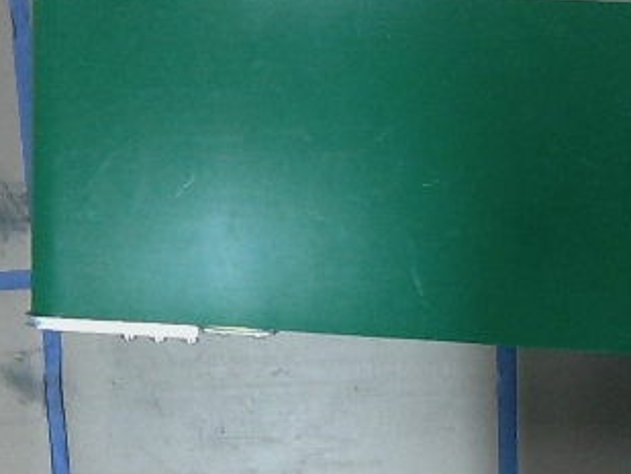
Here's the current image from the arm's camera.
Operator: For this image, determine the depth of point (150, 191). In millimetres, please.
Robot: 432
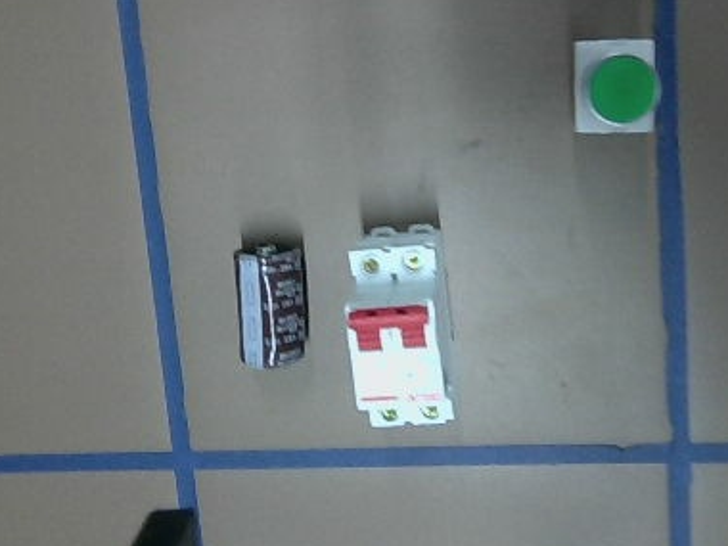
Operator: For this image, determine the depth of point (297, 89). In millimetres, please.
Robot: 410
